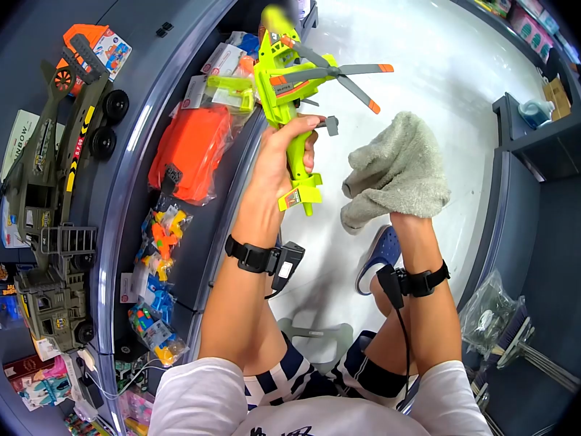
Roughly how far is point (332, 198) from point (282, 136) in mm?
663

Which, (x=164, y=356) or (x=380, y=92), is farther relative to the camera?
(x=380, y=92)

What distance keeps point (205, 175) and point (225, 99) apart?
295 millimetres

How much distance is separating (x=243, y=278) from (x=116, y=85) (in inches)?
21.19

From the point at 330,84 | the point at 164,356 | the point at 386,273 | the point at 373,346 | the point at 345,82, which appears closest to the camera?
the point at 345,82

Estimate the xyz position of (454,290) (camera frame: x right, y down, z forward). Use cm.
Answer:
(81.6, 34.8, 83.8)

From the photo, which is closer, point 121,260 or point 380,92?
point 121,260

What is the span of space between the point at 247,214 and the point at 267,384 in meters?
0.35

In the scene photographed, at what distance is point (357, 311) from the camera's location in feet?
2.87

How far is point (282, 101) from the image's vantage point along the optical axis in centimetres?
23.7

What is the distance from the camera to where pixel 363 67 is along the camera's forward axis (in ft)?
0.59

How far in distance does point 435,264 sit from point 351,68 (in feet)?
0.85

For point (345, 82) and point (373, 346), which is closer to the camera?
point (345, 82)

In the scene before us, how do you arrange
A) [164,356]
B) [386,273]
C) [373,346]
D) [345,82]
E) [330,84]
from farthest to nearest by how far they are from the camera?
[330,84]
[164,356]
[373,346]
[386,273]
[345,82]

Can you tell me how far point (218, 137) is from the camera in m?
0.71

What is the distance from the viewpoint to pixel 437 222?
34.85 inches

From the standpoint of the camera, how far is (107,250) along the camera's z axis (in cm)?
33.5

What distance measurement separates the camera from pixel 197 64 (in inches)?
27.94

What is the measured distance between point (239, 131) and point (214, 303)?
0.62m

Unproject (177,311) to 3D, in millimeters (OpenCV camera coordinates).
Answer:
(-468, 390, 789)

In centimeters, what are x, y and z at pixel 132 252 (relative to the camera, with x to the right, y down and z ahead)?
(-66.5, 14.4, 76.0)

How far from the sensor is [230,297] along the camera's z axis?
0.28 metres

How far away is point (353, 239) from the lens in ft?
2.92
